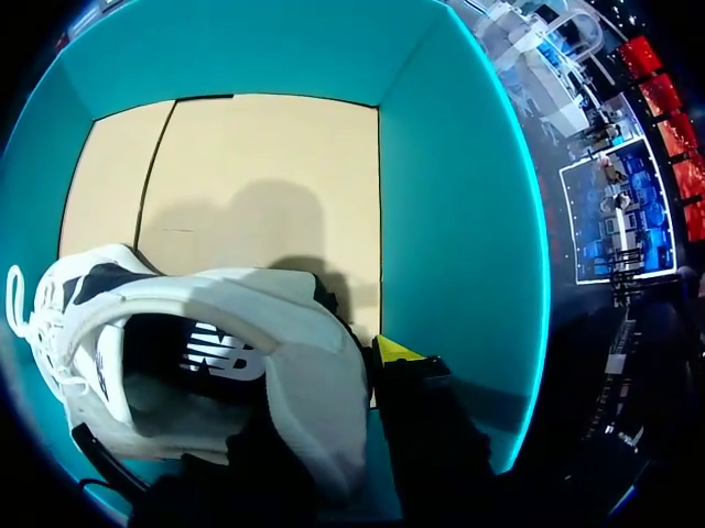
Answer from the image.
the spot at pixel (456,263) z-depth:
0.103 meters
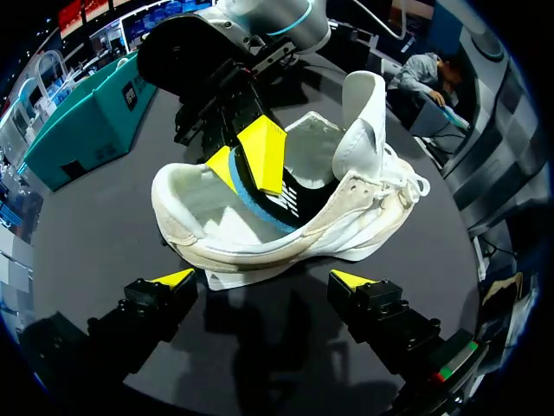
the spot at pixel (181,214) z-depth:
0.090 meters
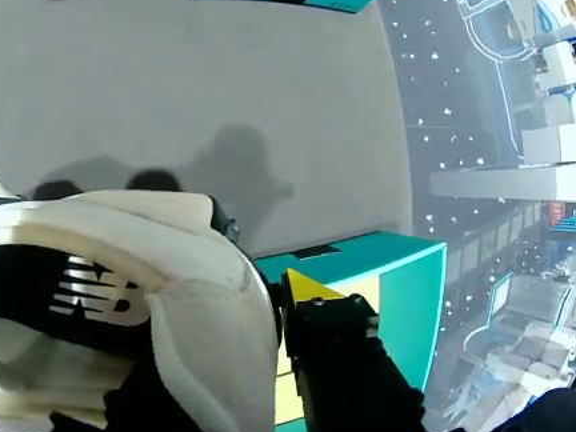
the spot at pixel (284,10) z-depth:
0.365 meters
